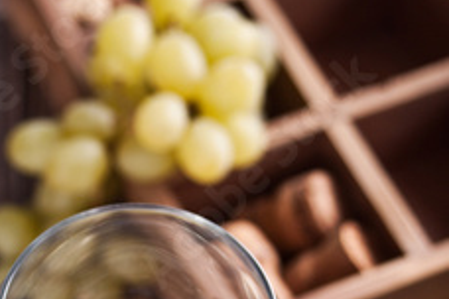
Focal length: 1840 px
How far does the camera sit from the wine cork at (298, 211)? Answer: Depth: 676 mm.
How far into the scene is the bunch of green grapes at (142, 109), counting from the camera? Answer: Close to 663 mm.
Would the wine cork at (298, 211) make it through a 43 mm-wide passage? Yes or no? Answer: Yes.
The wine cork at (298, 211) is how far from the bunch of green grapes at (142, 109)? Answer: Roughly 69 mm.
